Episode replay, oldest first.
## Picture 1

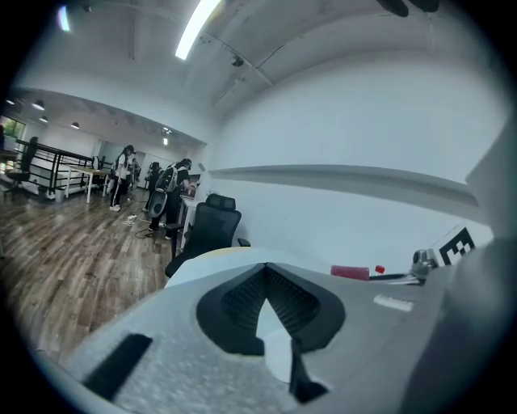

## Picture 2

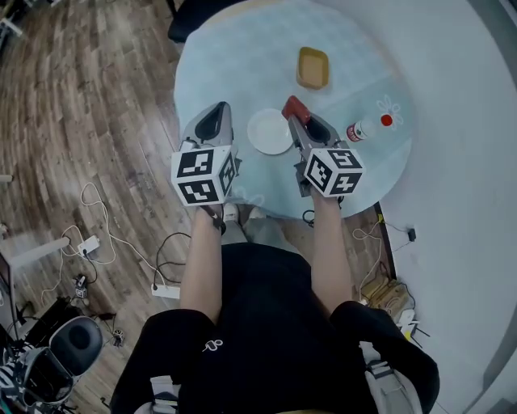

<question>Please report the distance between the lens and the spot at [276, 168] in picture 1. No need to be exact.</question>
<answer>1.3 metres</answer>
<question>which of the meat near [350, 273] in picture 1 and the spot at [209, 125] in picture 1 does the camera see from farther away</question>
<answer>the spot at [209, 125] in picture 1</answer>
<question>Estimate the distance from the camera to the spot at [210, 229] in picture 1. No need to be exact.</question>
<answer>1.3 metres</answer>
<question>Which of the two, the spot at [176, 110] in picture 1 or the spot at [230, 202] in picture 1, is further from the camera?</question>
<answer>the spot at [176, 110] in picture 1</answer>
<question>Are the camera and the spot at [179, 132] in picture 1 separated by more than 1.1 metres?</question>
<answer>yes</answer>
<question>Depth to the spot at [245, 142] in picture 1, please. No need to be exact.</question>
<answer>1.7 metres</answer>
